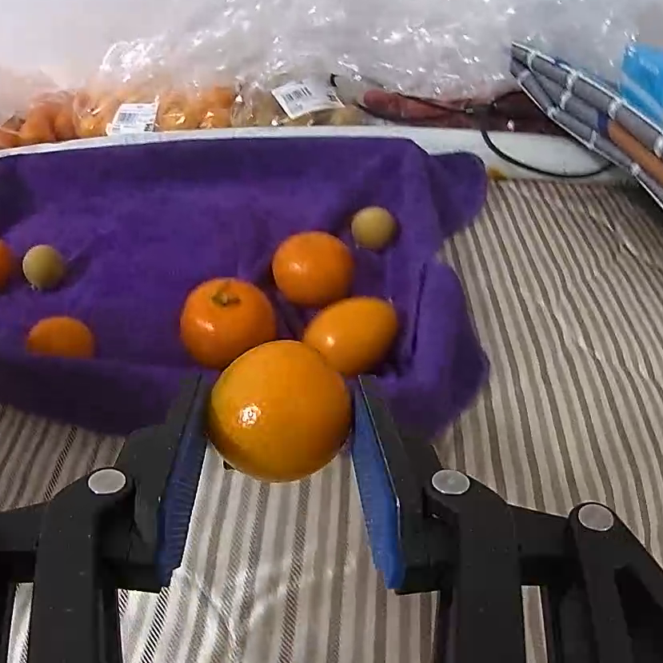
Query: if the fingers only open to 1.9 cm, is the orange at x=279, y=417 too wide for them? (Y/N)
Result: Y.
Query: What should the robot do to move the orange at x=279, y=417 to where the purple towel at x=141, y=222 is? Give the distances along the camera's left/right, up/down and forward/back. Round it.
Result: 9 cm to the left, 6 cm up and 23 cm forward.
